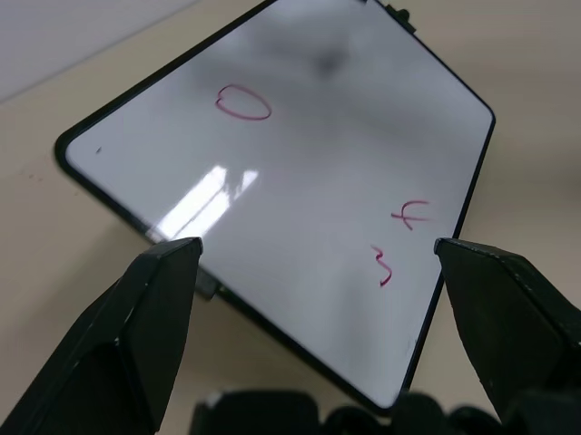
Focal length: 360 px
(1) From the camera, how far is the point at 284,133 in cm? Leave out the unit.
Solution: 20.2
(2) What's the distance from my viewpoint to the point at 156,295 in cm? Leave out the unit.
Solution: 7.1
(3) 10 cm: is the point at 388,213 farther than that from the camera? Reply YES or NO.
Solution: YES
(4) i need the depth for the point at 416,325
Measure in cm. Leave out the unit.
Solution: 18.7
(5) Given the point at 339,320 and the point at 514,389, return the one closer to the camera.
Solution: point at 514,389
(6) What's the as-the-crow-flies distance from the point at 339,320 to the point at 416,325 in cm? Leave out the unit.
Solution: 4.6
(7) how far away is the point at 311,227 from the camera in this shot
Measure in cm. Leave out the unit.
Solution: 18.6
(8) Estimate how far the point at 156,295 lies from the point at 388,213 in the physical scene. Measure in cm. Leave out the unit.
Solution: 16.6
